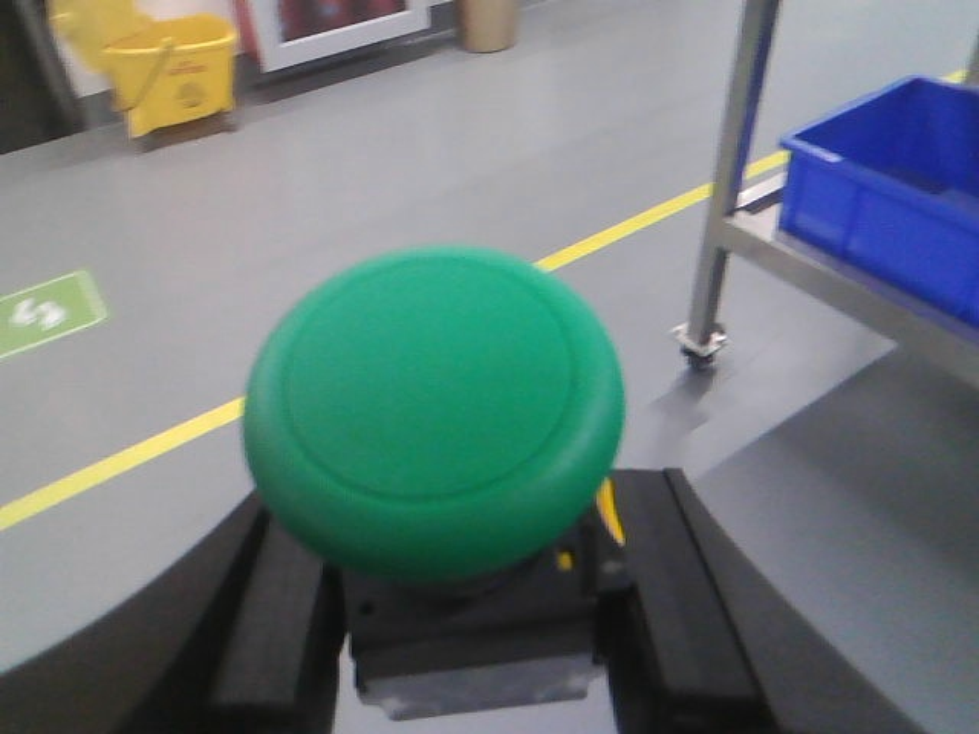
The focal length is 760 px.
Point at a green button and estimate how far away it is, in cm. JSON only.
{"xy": [433, 409], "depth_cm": 8.2}
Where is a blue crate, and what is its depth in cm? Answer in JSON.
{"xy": [881, 187], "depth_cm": 104.4}
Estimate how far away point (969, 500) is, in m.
1.277
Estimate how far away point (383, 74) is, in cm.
309.5
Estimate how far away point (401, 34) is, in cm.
313.3
